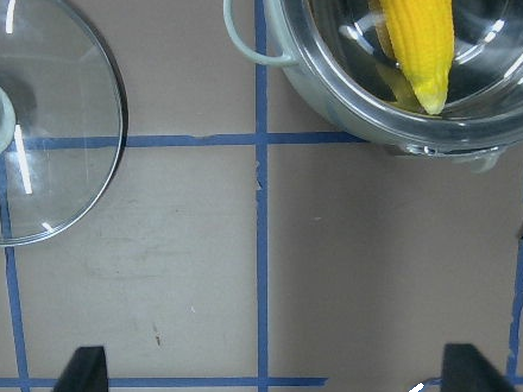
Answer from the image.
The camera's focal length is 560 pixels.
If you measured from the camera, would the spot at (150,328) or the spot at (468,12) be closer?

The spot at (468,12)

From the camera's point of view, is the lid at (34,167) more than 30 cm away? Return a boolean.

True

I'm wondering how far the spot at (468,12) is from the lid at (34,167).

Roughly 38.6 cm

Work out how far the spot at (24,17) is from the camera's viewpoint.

Roughly 47.5 cm

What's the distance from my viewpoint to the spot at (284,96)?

Roughly 49.0 cm

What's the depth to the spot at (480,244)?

Roughly 51.5 cm

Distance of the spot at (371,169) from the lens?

Roughly 50.2 cm

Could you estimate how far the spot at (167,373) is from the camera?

Roughly 53.2 cm

